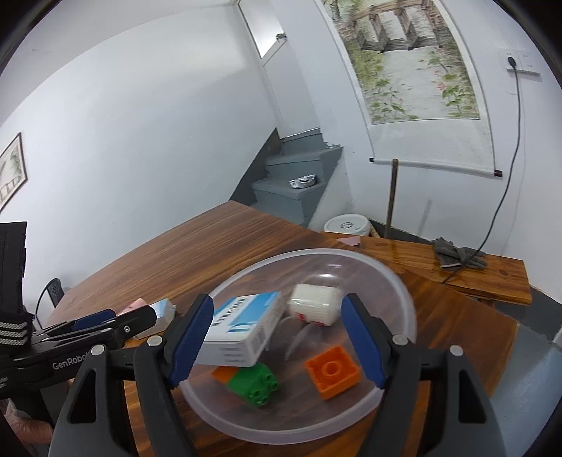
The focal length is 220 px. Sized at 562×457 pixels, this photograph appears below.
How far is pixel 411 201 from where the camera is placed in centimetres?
102.5

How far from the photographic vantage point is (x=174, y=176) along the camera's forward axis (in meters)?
1.749

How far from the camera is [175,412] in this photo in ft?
0.130

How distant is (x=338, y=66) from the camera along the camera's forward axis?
93.2 centimetres

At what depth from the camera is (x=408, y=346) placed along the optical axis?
6.5 centimetres

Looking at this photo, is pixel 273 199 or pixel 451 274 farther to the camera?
pixel 273 199

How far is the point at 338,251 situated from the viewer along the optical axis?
25.4cm

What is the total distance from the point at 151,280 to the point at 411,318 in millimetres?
499

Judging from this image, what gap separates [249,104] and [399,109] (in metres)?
1.531

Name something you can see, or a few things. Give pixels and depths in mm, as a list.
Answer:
- white roll [314, 304]: 187 mm
- blue box [245, 323]: 168 mm
- bowl [394, 280]: 179 mm
- bricks [254, 383]: 134 mm

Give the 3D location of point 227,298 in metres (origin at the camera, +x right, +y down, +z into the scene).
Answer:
(-0.060, 0.071, 0.258)

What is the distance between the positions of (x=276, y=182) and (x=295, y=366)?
1745 mm

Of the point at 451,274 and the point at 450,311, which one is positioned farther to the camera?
the point at 451,274

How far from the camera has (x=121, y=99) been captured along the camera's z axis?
1.274 m

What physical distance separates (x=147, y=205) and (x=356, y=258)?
196.8 centimetres

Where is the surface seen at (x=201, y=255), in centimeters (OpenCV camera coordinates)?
(-17.2, 3.3, 47.4)

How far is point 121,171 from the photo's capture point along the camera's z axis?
1502 mm

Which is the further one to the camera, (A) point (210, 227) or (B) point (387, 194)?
(B) point (387, 194)
